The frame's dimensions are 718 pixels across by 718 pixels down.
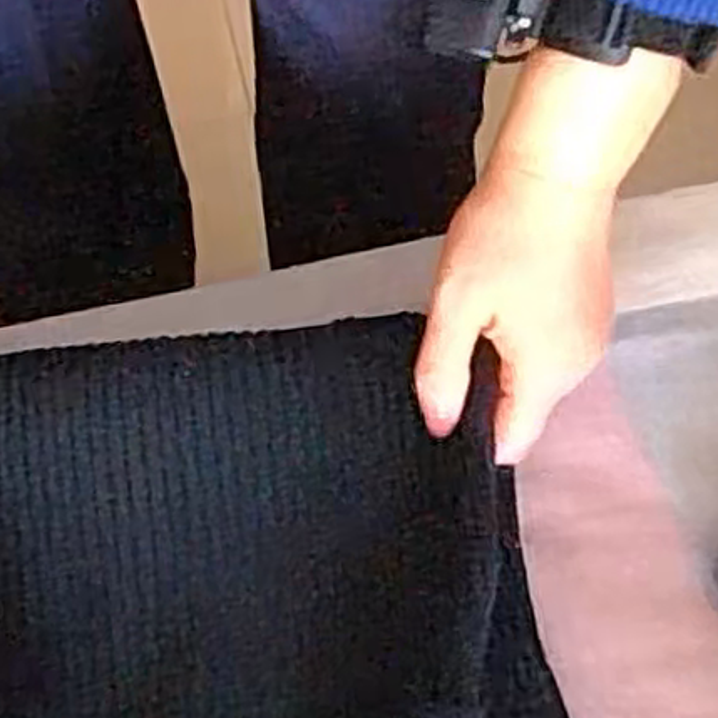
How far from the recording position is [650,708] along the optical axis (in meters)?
0.43

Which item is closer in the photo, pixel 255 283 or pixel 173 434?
pixel 173 434

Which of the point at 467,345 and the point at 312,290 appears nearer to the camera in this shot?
the point at 467,345

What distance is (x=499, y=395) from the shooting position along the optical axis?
45.3cm

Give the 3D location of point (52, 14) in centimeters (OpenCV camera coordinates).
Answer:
(-16.7, -18.8, 61.1)

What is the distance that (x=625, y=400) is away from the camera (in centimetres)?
50.5

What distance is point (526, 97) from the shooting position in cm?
42.9

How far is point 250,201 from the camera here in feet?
2.85

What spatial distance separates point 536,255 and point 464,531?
109 millimetres

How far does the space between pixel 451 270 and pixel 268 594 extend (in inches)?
5.62

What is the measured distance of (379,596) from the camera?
43.0 centimetres

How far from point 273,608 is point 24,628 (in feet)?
0.32

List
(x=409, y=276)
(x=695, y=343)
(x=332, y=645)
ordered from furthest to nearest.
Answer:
(x=409, y=276) > (x=695, y=343) > (x=332, y=645)

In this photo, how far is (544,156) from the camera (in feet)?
1.41

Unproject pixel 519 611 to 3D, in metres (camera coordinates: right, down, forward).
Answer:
(0.061, 0.096, 0.433)

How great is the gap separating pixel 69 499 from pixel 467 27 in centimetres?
23.9

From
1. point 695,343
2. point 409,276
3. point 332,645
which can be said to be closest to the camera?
point 332,645

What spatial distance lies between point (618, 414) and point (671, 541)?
2.44 inches

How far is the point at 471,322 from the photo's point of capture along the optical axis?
1.441 ft

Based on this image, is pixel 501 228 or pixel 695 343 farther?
pixel 695 343

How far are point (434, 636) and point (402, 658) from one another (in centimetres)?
1.5

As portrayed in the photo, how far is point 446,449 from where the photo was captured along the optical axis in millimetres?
451

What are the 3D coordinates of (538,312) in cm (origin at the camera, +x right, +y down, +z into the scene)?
(6.7, -1.7, 43.5)
